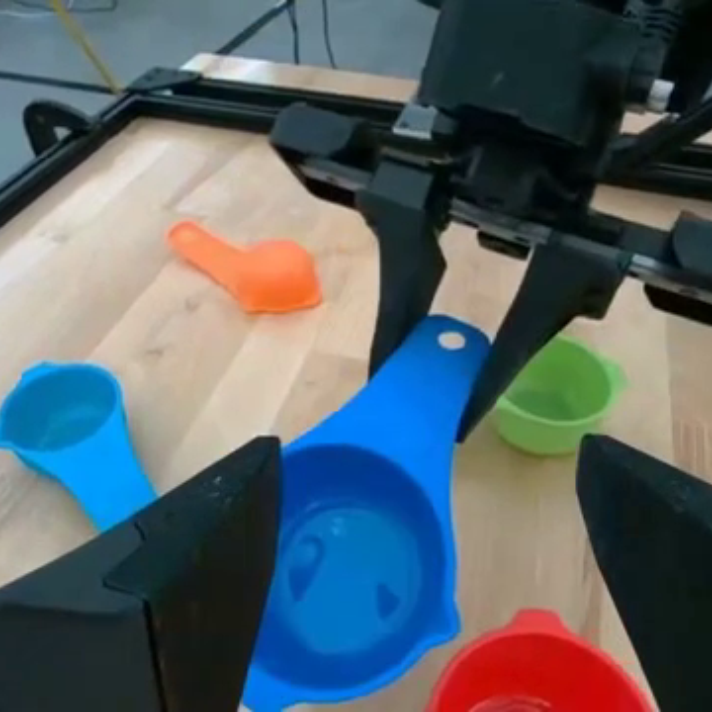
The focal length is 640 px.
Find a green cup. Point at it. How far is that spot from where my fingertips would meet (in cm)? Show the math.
Where the fingertips would meet: at (434, 474), depth ≈ 11.0 cm
Green cup: at (556, 402), depth ≈ 39.4 cm
Forward = object depth − fingertip depth = 39.4 − 11.0 = 28.4 cm
Right of the fingertips ≈ 10.1 cm
Down from the fingertips ≈ 0.6 cm
Distance = √(forward² + right² + down²) = √(28.4² + 10.1² + 0.6²) = 30.1 cm
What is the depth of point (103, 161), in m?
0.619
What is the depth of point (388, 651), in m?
0.193
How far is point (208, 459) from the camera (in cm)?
37.2
